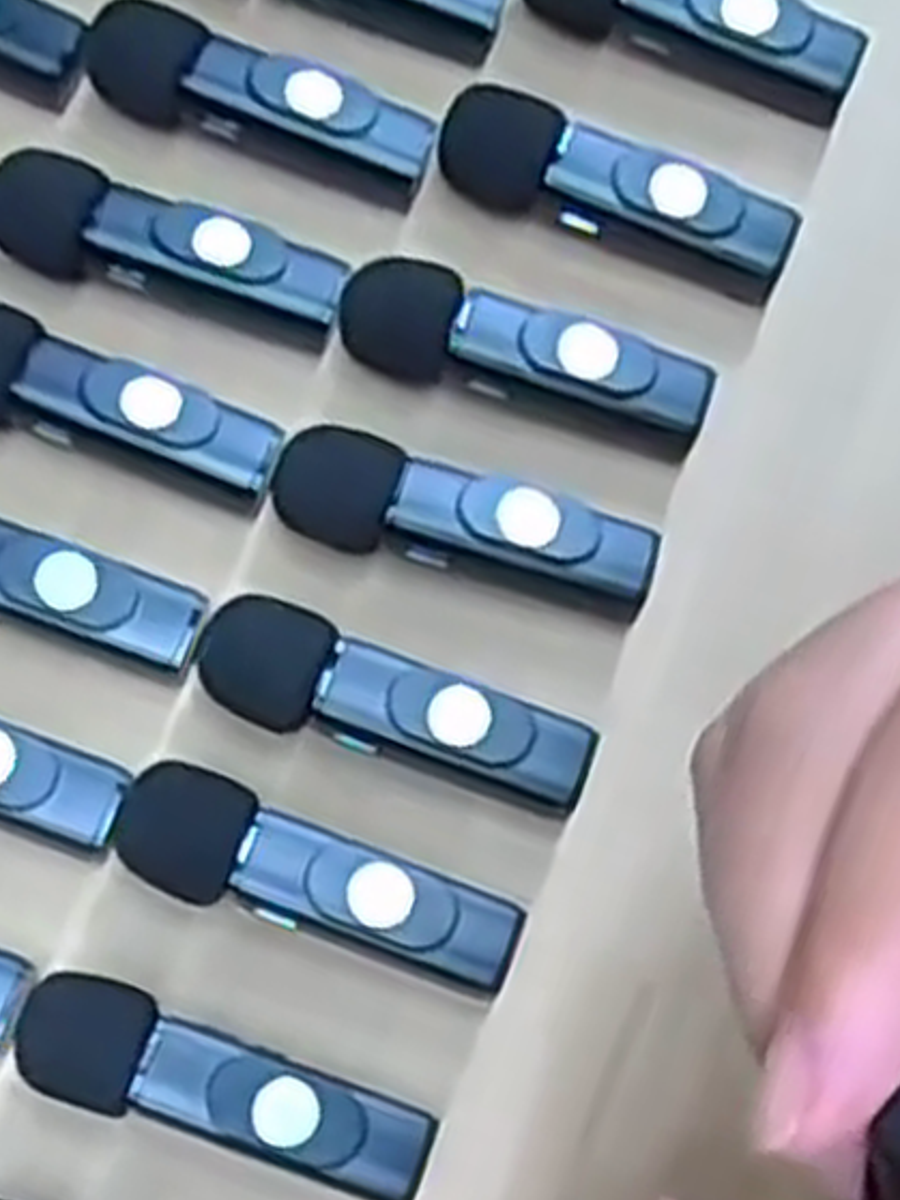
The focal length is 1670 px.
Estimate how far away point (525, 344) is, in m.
0.28
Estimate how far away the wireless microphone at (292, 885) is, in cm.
26.4
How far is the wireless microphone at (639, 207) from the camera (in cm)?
29.8
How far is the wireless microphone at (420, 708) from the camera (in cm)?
27.2
